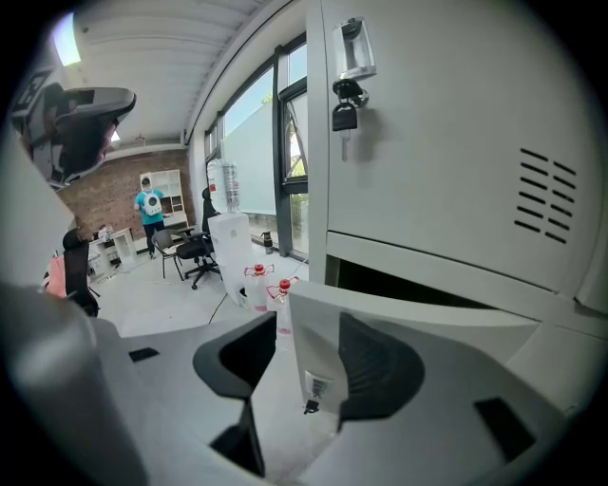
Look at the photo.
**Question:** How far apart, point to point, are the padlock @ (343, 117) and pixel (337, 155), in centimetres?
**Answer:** It comes to 3.9 cm.

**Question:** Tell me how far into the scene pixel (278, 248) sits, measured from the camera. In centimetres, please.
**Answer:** That's 151.5 cm.

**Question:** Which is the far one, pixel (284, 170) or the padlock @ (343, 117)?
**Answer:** The more distant is pixel (284, 170).

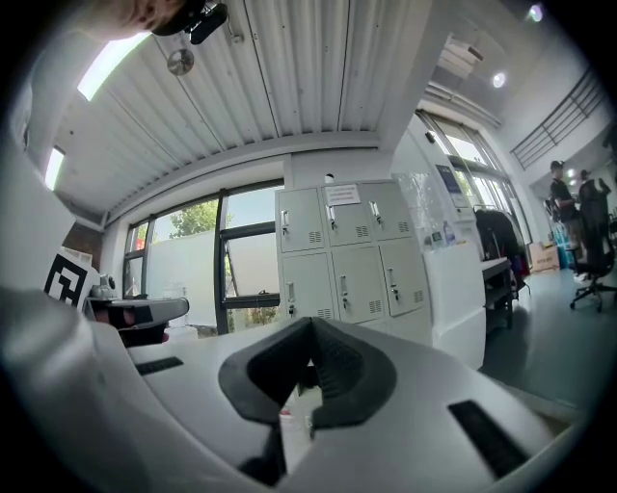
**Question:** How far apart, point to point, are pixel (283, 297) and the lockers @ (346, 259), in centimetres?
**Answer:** It comes to 41.1 cm.

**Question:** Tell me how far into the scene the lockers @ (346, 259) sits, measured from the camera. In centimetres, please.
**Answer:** That's 81.3 cm.

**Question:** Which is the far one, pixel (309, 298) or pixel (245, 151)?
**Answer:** The more distant is pixel (245, 151).

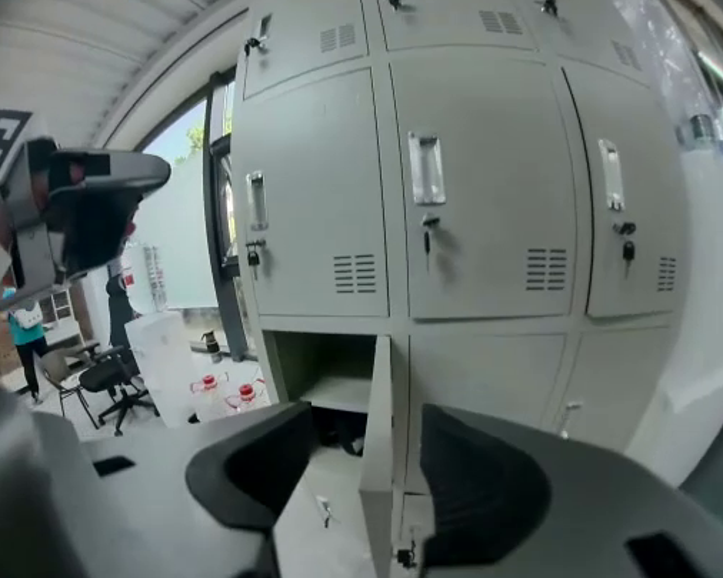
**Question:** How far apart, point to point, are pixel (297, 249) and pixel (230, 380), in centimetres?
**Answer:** It comes to 113.8 cm.

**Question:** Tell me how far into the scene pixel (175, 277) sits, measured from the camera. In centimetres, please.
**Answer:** That's 151.6 cm.

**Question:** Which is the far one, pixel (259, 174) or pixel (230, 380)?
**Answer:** The more distant is pixel (230, 380).

